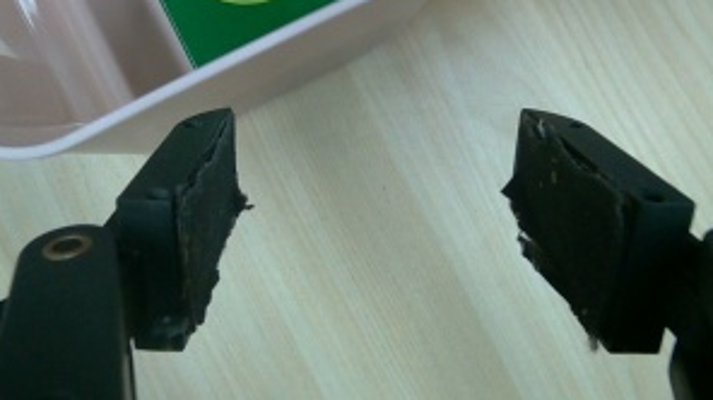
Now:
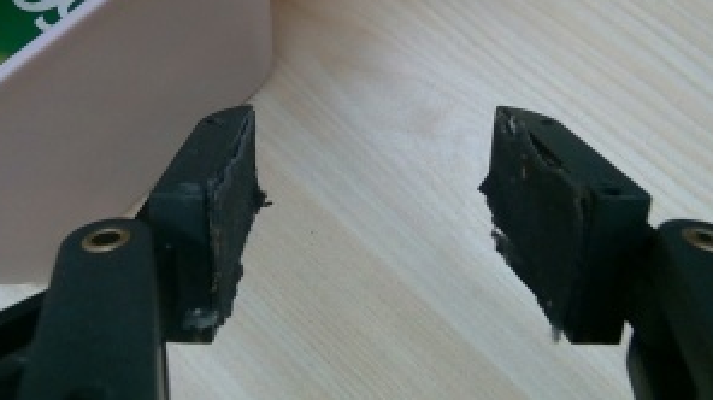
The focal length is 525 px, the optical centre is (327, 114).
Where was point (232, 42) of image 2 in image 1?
[390, 21]
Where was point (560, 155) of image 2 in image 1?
on the gripper
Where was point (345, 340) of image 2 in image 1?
[382, 284]
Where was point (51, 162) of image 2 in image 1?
[221, 96]
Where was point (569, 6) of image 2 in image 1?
[691, 59]
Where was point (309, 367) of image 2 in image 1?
[346, 294]
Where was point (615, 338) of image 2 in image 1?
on the gripper
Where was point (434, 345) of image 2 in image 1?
[452, 312]
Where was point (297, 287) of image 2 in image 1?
[357, 228]
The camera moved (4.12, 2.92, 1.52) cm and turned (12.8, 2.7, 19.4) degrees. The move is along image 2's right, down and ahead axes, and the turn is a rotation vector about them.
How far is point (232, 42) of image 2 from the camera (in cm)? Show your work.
In image 1: (390, 21)
Lens distortion: small
Corrected for the turn = (390, 21) rotated by (-12.8, -2.7, -19.4) degrees = (350, 126)
Parallax in x = 350 - 232 = 118 px
Pixels from centre = 350 - 327 = 23 px
Depth = (focal length * move right - pixels from centre * move ahead) / parallax = (525 * 4.12 - 23 * 1.52) / 118 = (2163 - 34.96) / 118 = 2128.04 / 118 = 18.0 cm
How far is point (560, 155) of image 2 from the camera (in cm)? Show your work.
In image 1: it moves with the camera, so can't triangulate
Depth by eye ~ 8.1 cm
